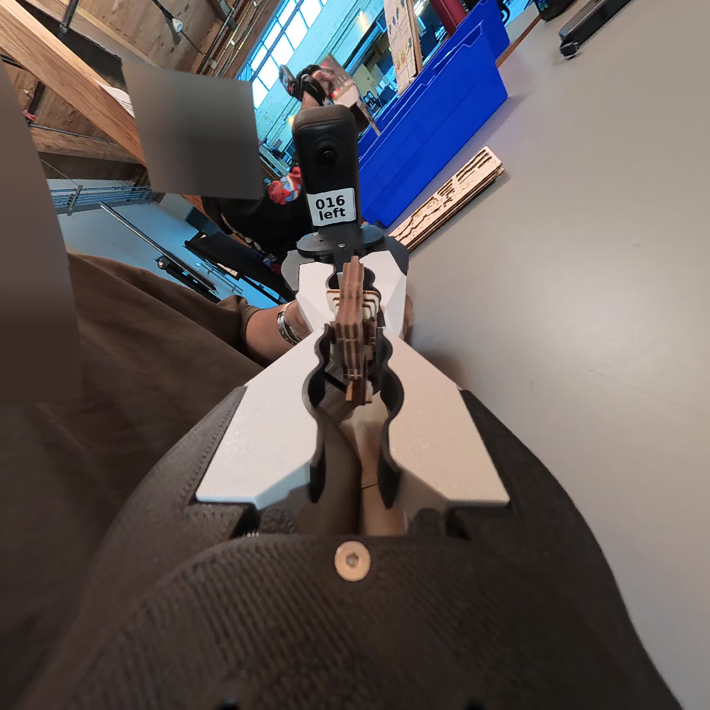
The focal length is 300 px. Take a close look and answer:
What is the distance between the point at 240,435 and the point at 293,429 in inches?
0.53

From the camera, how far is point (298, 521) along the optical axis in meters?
0.236

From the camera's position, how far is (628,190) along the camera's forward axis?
18.5cm

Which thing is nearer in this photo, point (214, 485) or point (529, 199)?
point (214, 485)

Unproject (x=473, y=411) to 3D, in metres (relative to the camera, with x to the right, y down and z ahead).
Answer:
(0.034, 0.016, 0.085)

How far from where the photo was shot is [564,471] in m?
0.124

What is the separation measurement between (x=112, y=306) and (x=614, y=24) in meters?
0.628

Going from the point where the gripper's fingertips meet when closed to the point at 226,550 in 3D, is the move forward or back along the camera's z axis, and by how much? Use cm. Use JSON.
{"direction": "back", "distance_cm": 10.2}

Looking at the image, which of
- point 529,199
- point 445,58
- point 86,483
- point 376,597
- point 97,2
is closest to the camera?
point 376,597

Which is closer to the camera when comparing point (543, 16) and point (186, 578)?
point (186, 578)

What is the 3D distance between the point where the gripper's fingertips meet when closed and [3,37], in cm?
242.4

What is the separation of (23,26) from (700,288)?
246.0cm

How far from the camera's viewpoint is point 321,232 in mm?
259

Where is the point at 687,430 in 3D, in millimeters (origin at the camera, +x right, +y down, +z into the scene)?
(116, 27, 104)

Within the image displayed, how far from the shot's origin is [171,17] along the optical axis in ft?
11.853

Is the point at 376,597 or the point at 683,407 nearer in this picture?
the point at 376,597

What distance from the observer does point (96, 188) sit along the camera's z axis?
3.972 meters

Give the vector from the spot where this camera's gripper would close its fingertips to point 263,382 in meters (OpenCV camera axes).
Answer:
(-0.030, 0.023, -0.057)

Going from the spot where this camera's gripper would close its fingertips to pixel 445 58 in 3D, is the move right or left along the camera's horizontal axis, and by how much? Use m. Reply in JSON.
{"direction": "right", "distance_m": 0.158}

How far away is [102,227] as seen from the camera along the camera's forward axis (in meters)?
3.921

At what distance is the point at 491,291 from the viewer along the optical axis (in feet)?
0.745

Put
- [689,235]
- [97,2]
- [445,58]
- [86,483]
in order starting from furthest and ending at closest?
[97,2], [445,58], [86,483], [689,235]

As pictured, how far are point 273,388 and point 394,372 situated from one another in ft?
0.131

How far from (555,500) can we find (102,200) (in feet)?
19.067

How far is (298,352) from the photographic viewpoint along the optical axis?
110mm

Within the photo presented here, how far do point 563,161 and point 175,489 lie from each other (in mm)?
349

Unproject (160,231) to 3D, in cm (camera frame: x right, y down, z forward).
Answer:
(-303.4, -193.1, 465.0)
